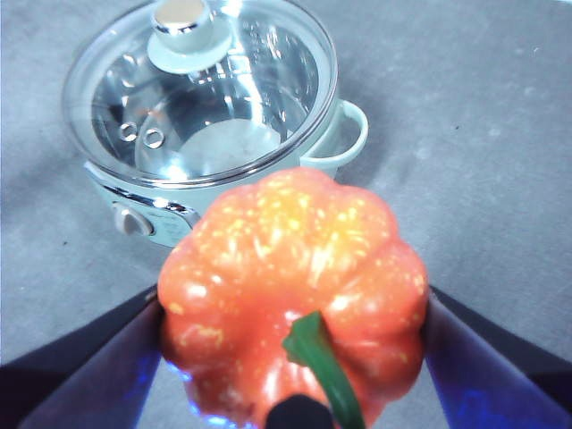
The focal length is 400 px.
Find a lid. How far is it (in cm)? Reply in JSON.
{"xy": [193, 93], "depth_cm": 46.7}
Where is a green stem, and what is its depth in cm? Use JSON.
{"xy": [307, 344], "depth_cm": 9.5}
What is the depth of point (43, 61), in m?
0.60
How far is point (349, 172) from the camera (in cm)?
46.3
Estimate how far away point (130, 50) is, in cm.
40.6
